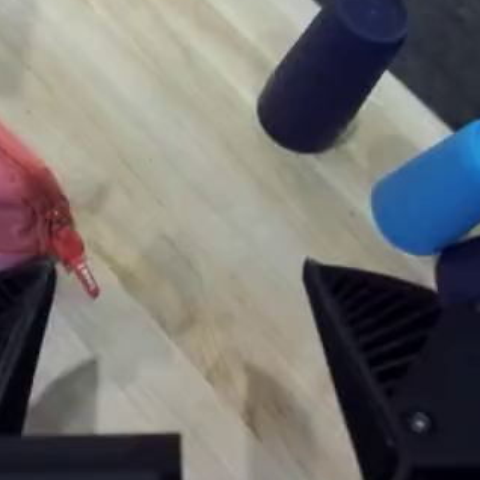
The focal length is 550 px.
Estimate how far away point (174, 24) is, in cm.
47.2
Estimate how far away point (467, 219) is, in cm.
38.5
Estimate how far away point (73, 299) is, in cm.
37.3
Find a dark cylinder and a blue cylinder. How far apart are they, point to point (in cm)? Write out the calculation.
Dark cylinder: pixel (328, 71), depth ~ 37.4 cm
Blue cylinder: pixel (443, 192), depth ~ 37.9 cm
Gap across the image ~ 11.4 cm
Depth gap = 37.9 - 37.4 = 0.5 cm
Distance = sqrt(gap across the image**2 + depth gap**2) = sqrt(11.4**2 + 0.5**2) = 11.4 cm
